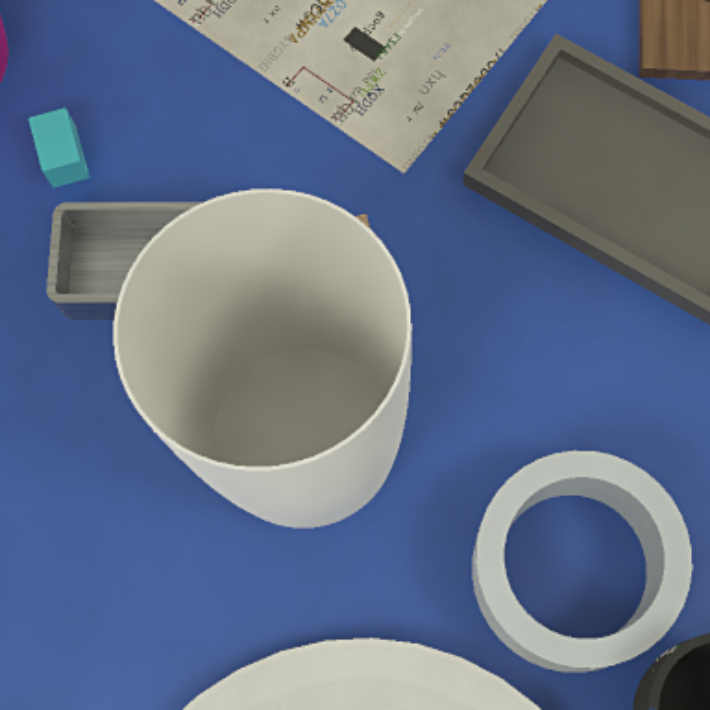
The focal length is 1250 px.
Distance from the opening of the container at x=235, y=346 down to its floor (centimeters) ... 18.3
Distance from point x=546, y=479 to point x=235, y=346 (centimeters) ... 16.7
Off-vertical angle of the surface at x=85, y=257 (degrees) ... 90
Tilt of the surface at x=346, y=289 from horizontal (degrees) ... 88
